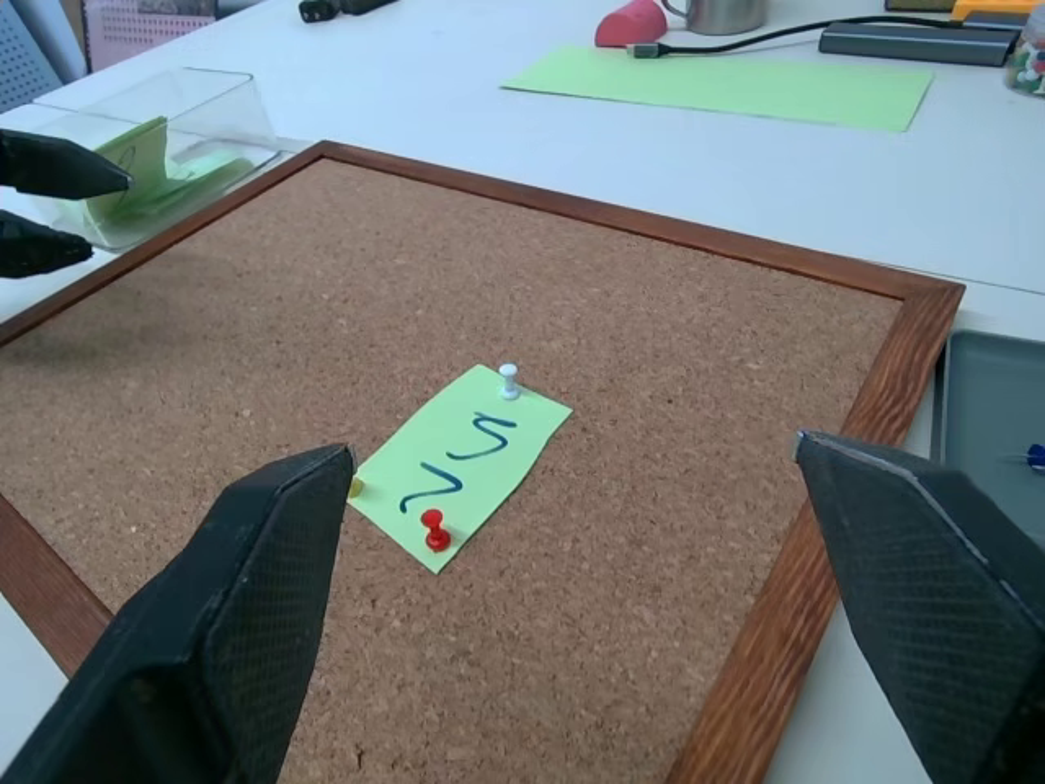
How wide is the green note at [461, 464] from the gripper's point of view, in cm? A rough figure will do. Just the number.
7
